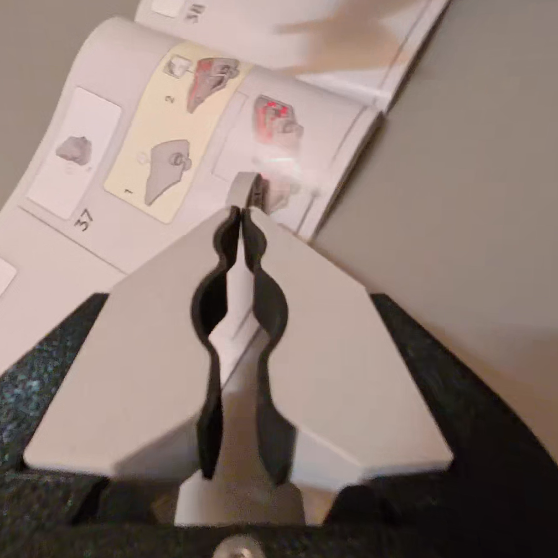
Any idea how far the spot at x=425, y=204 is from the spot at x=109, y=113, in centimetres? Roughly 13.3 centimetres
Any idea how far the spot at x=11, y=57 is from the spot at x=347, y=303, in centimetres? Roughly 22.3 centimetres
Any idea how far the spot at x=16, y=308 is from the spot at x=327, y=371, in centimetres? Roughly 15.0 centimetres
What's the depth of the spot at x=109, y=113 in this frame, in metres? Roughly 0.182 metres
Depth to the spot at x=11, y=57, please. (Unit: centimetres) Roughly 21.1 centimetres
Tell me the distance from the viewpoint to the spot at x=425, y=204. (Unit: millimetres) Roughly 164 millimetres
